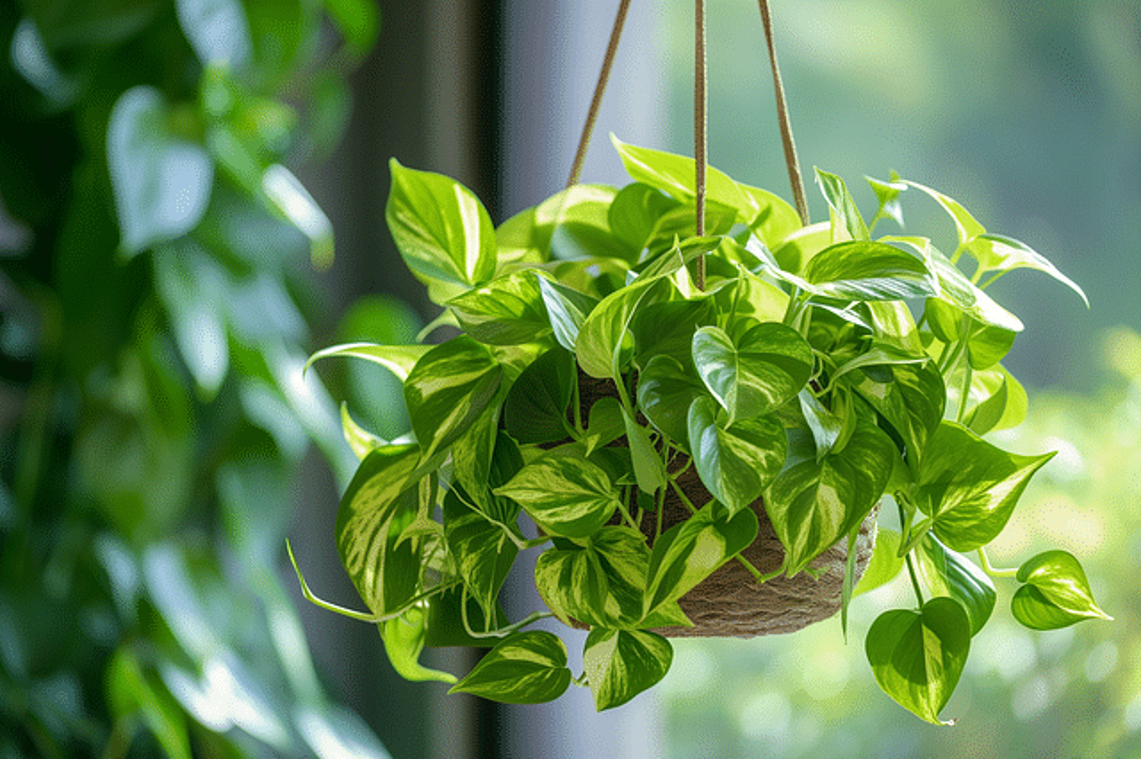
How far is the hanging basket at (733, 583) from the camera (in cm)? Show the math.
Opposite edges: (581, 408), (874, 541)
Physical size ≈ 25.2 cm
Size in pixels = sqrt((874 - 581)^2 + (541 - 408)^2) = 322 px
Focal length ≈ 3640 px
Distance = focal length * physical size / size in pixels = 3640 * 25.2 / 322 = 284.9 cm
